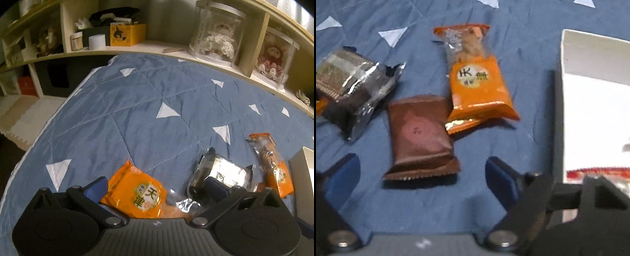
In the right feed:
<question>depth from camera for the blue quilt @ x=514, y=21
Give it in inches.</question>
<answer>12.8</answer>
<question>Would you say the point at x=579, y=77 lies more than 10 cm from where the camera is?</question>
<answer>Yes</answer>
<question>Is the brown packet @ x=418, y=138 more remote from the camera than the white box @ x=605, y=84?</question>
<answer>No</answer>
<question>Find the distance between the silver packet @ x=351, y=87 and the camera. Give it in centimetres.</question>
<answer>20.6</answer>
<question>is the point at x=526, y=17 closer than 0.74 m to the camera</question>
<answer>Yes</answer>
